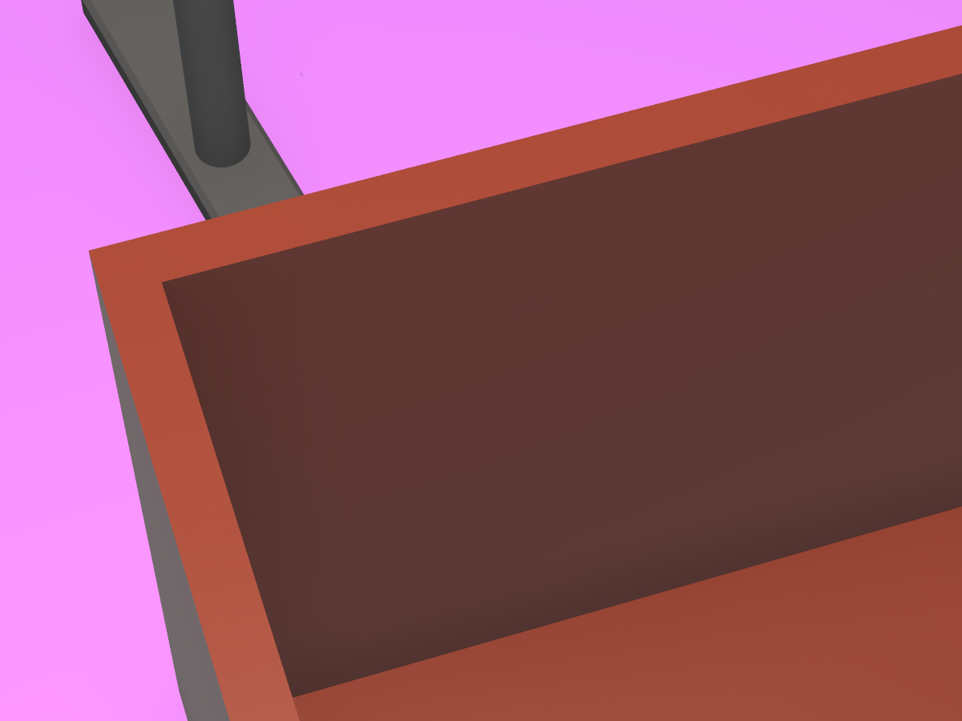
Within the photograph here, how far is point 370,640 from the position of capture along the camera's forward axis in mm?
843

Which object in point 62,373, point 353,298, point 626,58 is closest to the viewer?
point 353,298

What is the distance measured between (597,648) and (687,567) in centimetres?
3.5

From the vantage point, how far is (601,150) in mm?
692

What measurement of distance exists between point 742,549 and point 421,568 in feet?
0.346

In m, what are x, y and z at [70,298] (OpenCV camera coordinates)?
(-0.129, -0.020, 0.938)

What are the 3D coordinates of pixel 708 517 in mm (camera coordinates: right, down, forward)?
(64, 44, 846)

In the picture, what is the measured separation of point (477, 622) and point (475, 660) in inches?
0.57

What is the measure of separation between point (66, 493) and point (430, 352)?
0.677 ft

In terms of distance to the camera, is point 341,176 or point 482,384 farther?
point 341,176

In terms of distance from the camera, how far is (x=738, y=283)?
0.749 metres

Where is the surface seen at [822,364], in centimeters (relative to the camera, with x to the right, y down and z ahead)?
(9.1, 0.1, 79.5)

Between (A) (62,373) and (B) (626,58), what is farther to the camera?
(B) (626,58)

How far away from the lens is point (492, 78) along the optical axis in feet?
3.231

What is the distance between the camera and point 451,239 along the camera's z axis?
27.34 inches

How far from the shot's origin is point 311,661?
84.3cm

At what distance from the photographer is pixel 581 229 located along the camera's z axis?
0.708 m

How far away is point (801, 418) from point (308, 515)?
14.0cm

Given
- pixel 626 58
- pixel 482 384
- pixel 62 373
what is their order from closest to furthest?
pixel 482 384
pixel 62 373
pixel 626 58

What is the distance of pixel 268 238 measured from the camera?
2.229 ft

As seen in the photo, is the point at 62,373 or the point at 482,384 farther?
the point at 62,373

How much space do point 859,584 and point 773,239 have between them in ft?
0.567

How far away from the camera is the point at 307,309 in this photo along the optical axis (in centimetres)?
70.0
